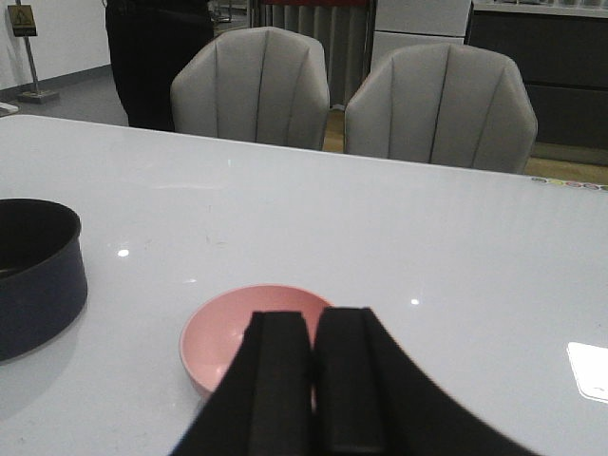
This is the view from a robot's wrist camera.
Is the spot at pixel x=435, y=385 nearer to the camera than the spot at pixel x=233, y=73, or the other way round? The spot at pixel x=435, y=385.
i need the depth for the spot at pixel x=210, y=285 0.515 meters.
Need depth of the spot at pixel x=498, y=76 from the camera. 1.143 meters.
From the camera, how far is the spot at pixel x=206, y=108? 1.367 meters.
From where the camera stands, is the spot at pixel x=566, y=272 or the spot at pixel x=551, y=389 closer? The spot at pixel x=551, y=389.
